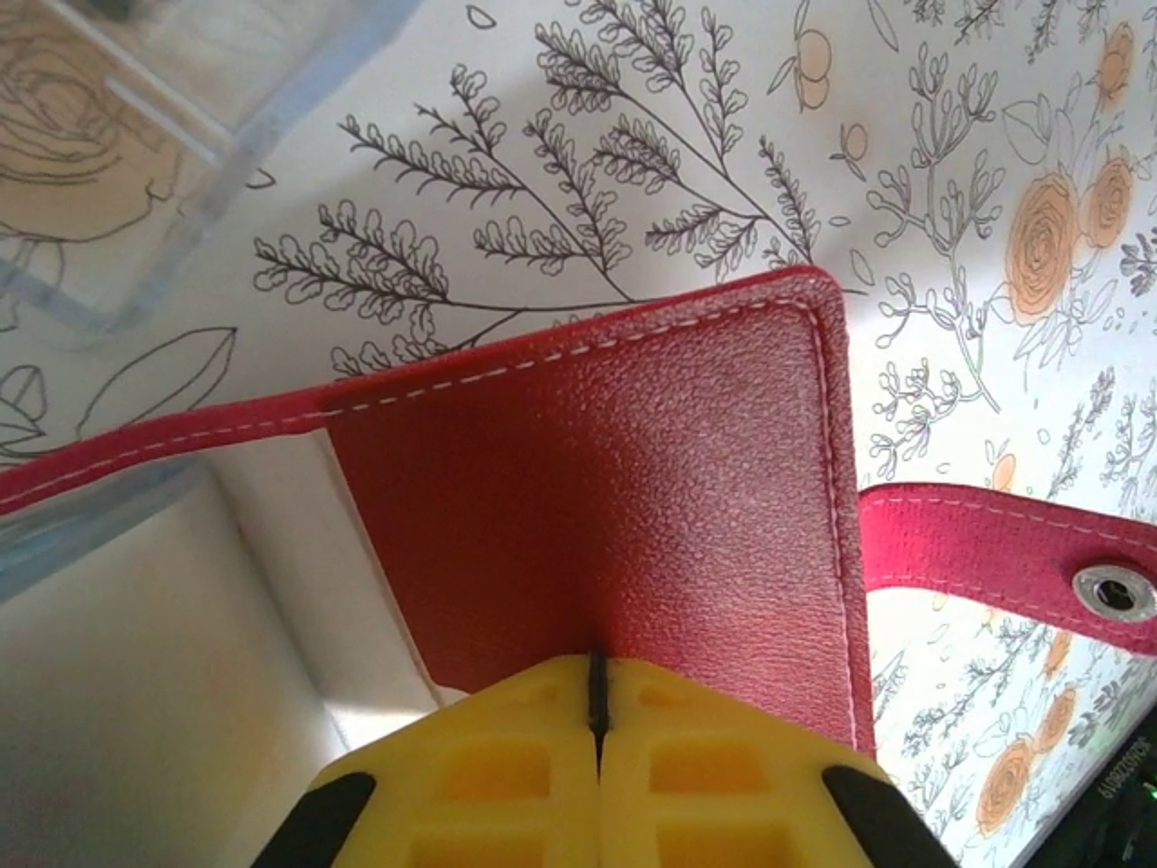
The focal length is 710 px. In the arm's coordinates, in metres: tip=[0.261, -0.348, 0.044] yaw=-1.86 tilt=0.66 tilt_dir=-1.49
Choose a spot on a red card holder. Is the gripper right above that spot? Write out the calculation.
Red card holder: pixel (624, 483)
Going straight down, the gripper lands at: (495, 612)
Error right in the image ≈ 0.001 m
Error up in the image ≈ 0.029 m
Image right, in the arm's axes = (cos(yaw), sin(yaw)) = (cos(-1.86), sin(-1.86)) = (-0.285, -0.958)
Image up, in the arm's axes = (-sin(yaw), cos(yaw)) = (0.958, -0.285)
Move = error right × image right + error up × image up = 0.001 × (-0.285, -0.958) + 0.029 × (0.958, -0.285) = (0.027, -0.009) m
Goal = tip + move = (0.261, -0.348) + (0.027, -0.009) = (0.288, -0.357) m
Length of the move = √(0.027² + (-0.009)²) = 0.028 m
Lined up (within 0.02 m)? 0.028 ≥ 0.02, so no
